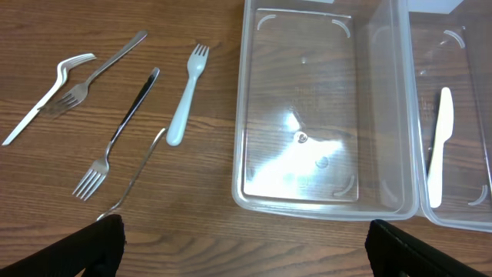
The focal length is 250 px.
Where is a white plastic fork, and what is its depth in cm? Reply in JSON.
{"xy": [197, 61], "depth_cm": 36.8}
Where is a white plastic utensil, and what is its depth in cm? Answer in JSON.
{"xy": [447, 111], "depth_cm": 36.5}
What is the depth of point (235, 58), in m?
0.378
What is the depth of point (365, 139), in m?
0.357
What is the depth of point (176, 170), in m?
0.337
